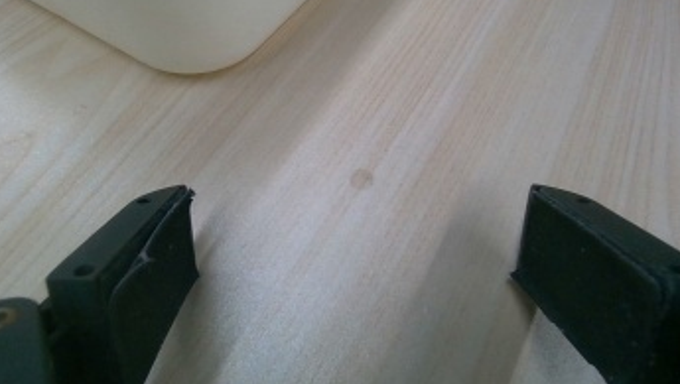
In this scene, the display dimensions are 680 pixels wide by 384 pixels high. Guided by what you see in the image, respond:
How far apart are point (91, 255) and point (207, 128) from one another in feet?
0.21

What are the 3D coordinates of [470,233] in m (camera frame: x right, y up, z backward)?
(0.033, -0.010, -0.111)

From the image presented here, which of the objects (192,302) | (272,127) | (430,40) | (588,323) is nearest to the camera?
(588,323)

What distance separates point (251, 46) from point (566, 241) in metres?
0.10

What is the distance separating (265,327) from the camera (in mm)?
97

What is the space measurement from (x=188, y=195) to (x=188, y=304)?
28mm

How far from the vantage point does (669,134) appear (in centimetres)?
13.0

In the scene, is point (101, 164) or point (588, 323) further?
point (101, 164)

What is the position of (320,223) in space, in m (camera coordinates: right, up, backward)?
(-0.005, -0.008, -0.109)

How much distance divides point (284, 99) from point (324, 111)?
0.01 m

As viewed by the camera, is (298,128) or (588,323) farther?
(298,128)

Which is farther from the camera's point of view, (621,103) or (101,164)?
(621,103)

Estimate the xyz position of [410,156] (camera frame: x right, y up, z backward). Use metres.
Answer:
(0.020, 0.010, -0.121)

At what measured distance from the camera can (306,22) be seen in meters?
0.14

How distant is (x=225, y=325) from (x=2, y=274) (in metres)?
0.06

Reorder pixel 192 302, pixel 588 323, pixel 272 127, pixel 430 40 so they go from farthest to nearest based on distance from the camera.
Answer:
pixel 430 40 → pixel 272 127 → pixel 192 302 → pixel 588 323

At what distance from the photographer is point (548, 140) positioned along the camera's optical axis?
0.414ft

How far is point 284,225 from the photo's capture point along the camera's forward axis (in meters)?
0.11

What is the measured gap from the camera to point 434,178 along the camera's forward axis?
0.386ft

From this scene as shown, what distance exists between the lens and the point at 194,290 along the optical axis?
99 mm

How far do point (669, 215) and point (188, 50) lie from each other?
137mm

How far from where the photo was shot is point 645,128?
0.13m

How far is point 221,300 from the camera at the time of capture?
99 millimetres
